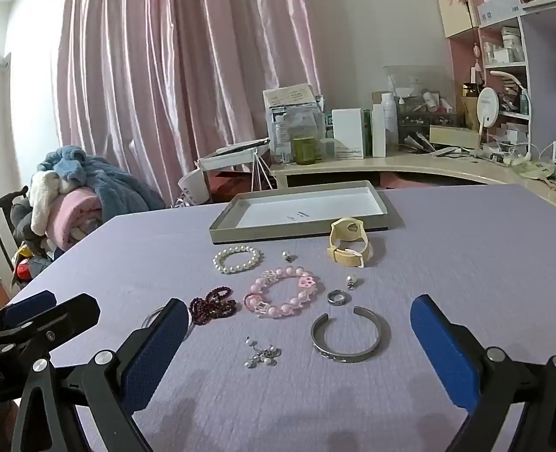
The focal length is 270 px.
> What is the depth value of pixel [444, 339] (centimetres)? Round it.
7
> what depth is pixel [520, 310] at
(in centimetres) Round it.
19
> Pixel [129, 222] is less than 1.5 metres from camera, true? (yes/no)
yes
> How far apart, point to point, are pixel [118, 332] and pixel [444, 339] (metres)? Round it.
0.34
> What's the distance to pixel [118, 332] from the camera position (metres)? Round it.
0.28
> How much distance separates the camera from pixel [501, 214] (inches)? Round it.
15
